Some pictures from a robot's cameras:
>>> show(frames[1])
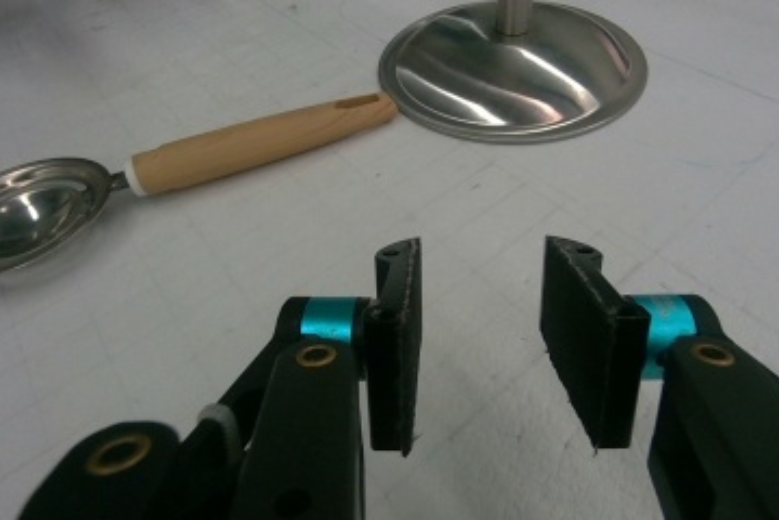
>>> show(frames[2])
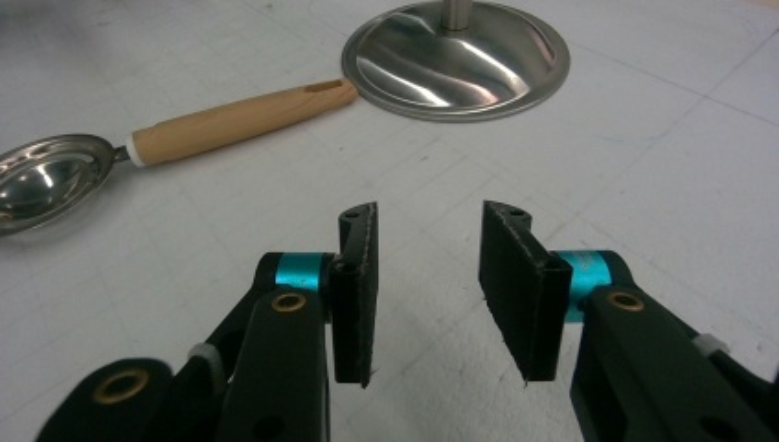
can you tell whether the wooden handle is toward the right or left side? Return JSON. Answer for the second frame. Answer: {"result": "left"}
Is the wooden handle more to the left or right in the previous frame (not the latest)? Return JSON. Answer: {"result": "left"}
